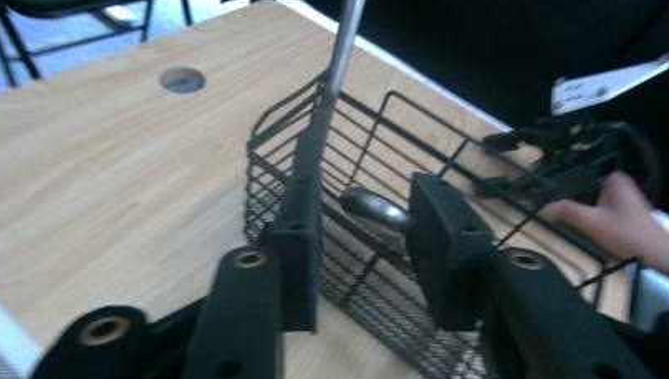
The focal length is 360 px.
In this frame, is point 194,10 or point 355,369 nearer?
point 355,369

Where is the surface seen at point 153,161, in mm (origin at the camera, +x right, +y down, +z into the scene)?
(-168, -26, 331)

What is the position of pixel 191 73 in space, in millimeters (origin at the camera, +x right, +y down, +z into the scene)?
(-168, -136, 420)

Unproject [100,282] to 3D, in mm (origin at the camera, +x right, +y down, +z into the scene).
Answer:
(-169, 67, 256)

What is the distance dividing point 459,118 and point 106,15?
1543 mm

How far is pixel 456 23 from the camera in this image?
3.898 feet

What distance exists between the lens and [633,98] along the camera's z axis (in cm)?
100.6

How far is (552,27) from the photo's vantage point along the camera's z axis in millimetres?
1026

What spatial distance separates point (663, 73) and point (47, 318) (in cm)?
132.7

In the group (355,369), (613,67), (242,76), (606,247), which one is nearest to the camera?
(355,369)

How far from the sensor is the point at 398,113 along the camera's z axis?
1.500 ft

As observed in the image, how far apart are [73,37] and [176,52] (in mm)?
1231

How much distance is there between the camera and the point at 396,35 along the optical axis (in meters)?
1.354

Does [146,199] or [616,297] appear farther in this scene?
[616,297]

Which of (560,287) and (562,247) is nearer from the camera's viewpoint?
(560,287)

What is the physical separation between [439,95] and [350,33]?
1.015 ft

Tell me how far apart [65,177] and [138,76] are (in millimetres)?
150

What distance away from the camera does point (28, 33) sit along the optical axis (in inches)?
50.01

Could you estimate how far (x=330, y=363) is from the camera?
0.838ft

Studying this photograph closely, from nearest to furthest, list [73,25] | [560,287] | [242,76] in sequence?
[560,287] → [242,76] → [73,25]

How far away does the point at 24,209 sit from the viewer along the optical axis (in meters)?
0.277

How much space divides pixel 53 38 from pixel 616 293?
5.634 feet

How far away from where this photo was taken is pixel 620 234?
0.346 metres
